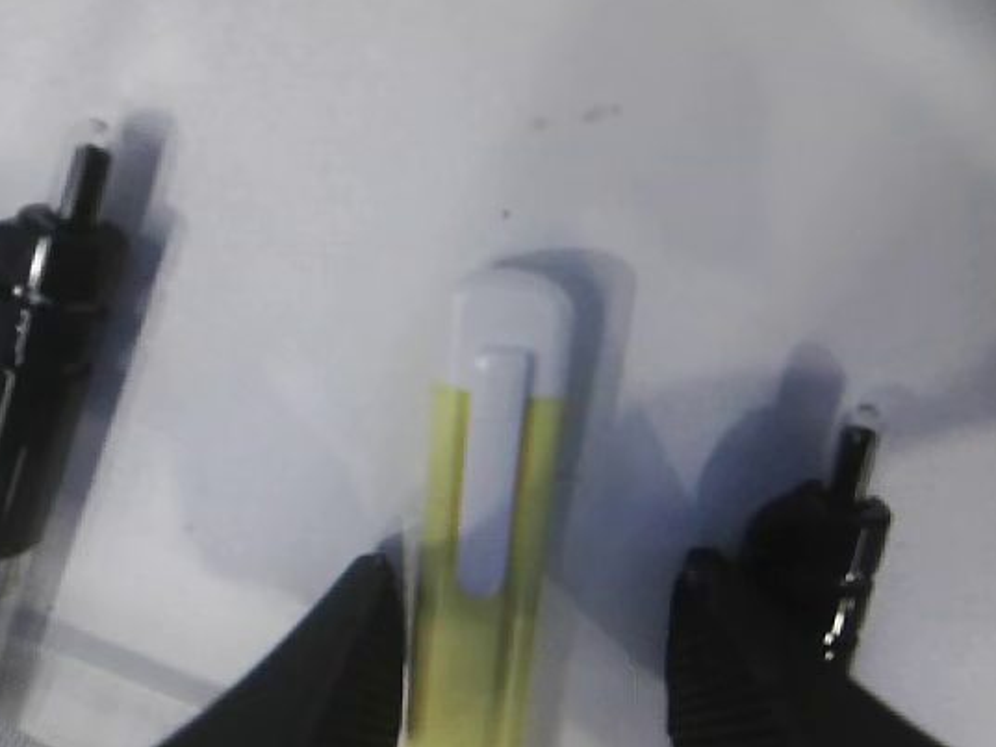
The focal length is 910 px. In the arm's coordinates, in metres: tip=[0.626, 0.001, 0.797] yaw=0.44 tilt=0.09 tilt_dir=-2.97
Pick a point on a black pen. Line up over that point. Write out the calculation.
Black pen: pixel (41, 273)
Where the gripper would land: (529, 578)
Gap right in the picture ~ -0.054 m
Gap up in the picture ~ 0.042 m
Picture right, in the arm's axes = (cos(yaw), sin(yaw)) = (cos(0.44), sin(0.44)) = (0.905, 0.426)
Picture up, in the arm's axes = (-sin(yaw), cos(yaw)) = (-0.426, 0.905)
Move = gap right * picture right + gap up * picture up = -0.054 * (0.905, 0.426) + 0.042 * (-0.426, 0.905) = (-0.067, 0.015) m
Goal = tip + move = (0.626, 0.001) + (-0.067, 0.015) = (0.559, 0.016) m
Length of the move = sqrt((-0.067)**2 + 0.015**2) = 0.069 m
Lined up already (within 0.02 m)? 0.069 >= 0.02, so no
